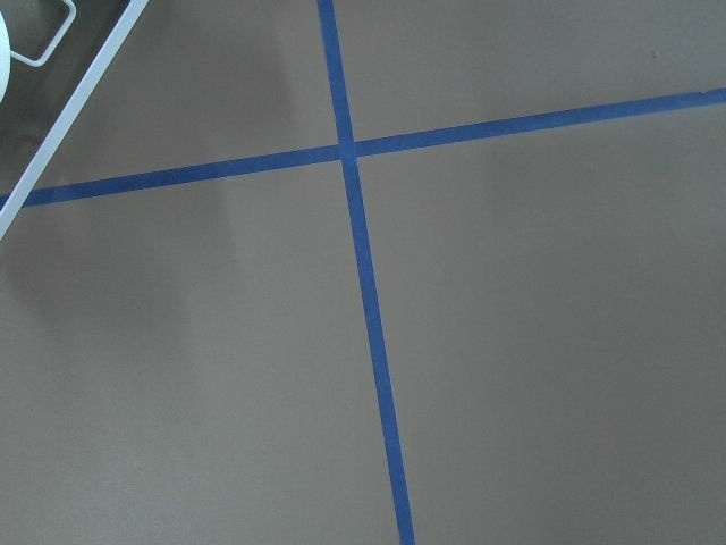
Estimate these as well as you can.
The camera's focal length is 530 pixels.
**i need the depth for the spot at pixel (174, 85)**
331 mm from the camera.

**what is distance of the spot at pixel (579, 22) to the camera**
It's about 338 mm away.

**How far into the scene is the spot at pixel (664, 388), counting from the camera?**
Roughly 349 mm.

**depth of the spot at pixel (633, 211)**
About 344 mm from the camera.

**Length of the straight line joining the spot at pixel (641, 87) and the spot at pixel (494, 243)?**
About 139 mm, straight-line.

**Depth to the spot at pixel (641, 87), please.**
Approximately 340 mm.

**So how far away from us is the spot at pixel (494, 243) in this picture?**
Somewhere near 342 mm.

